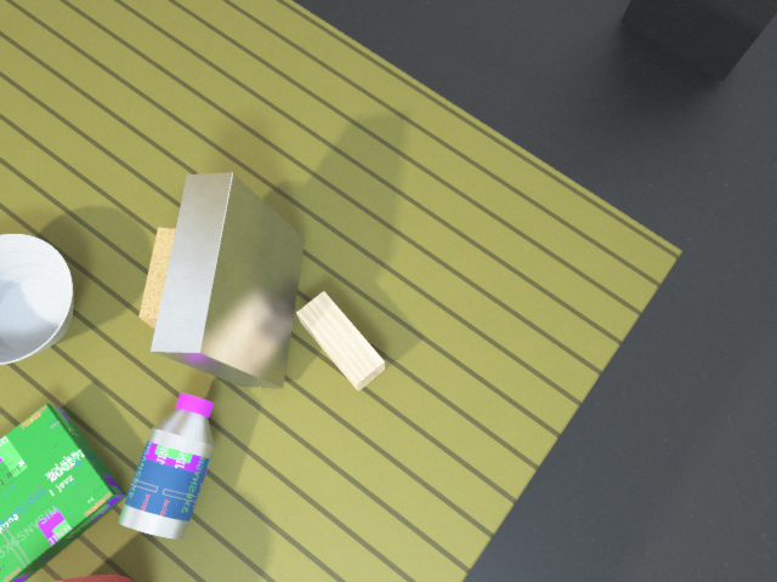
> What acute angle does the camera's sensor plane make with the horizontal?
17 degrees
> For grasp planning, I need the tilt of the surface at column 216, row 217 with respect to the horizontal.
17 degrees
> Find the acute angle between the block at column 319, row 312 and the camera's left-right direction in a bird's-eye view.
50 degrees
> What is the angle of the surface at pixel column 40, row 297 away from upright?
90 degrees
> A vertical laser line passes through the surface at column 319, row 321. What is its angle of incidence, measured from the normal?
0 degrees
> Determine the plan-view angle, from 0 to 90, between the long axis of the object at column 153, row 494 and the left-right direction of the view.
75 degrees
